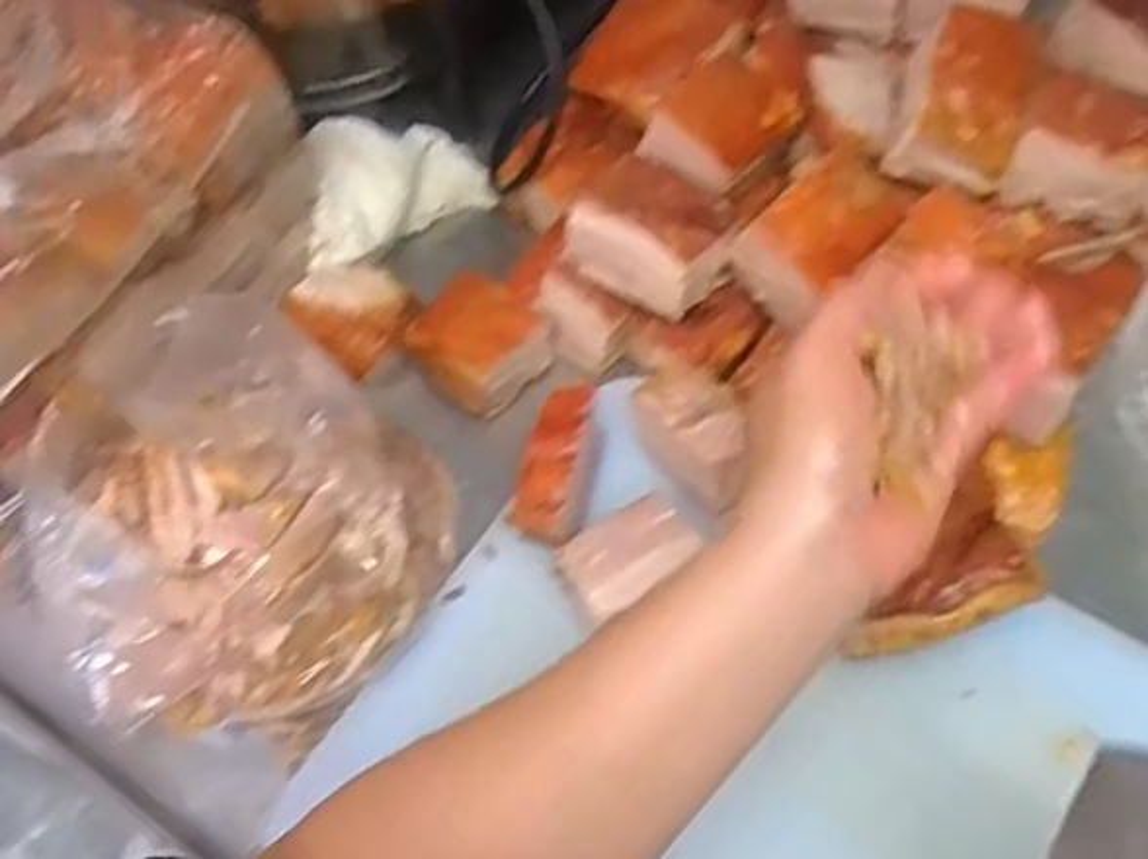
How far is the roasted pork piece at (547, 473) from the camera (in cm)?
58.6
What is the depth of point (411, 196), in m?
0.730
